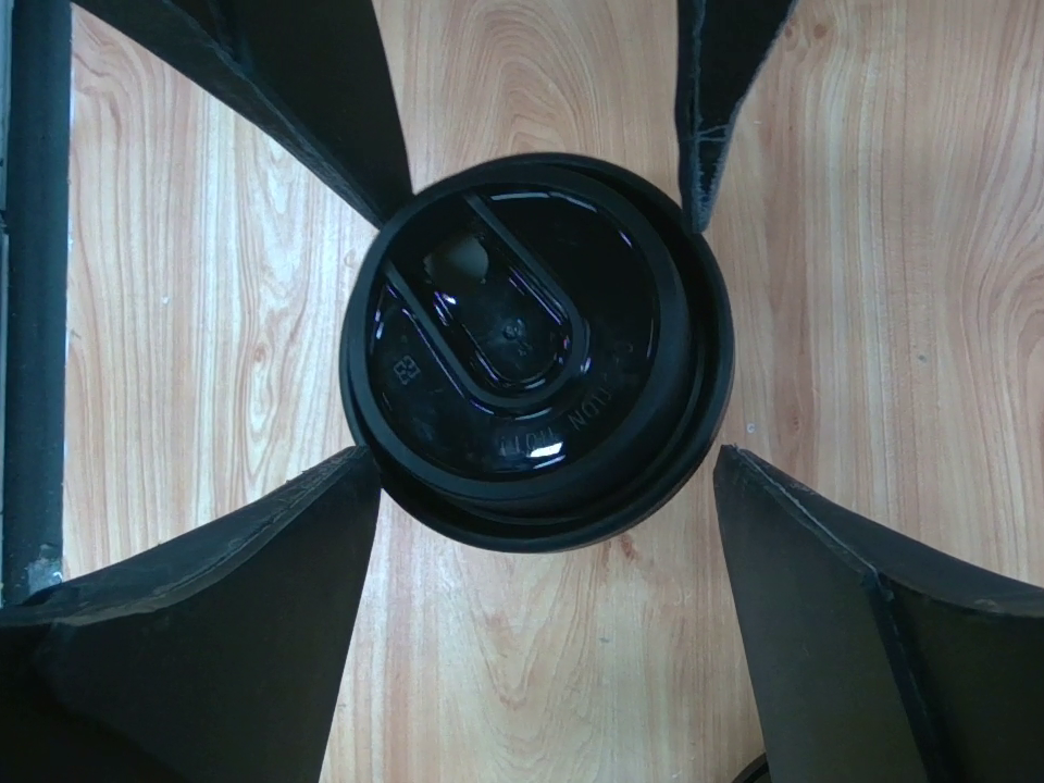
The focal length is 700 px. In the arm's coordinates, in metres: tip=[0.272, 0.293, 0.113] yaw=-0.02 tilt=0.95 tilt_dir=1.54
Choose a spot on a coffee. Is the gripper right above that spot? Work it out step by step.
Coffee: pixel (536, 350)
Where the gripper would land: (542, 469)
Gap right in the image ≈ 0.000 m
Gap up in the image ≈ 0.024 m
Image right, in the arm's axes = (cos(yaw), sin(yaw)) = (cos(-0.02), sin(-0.02)) = (1.000, -0.020)
Image up, in the arm's axes = (-sin(yaw), cos(yaw)) = (0.020, 1.000)
Move = gap right * image right + gap up * image up = 0.000 * (1.000, -0.020) + 0.024 * (0.020, 1.000) = (0.000, 0.024) m
Goal = tip + move = (0.272, 0.293) + (0.000, 0.024) = (0.272, 0.317) m
Distance to move = sqrt(0.000^2 + 0.024^2) = 0.024 m
Lined up (within 0.02 m)? 0.024 >= 0.02, so no
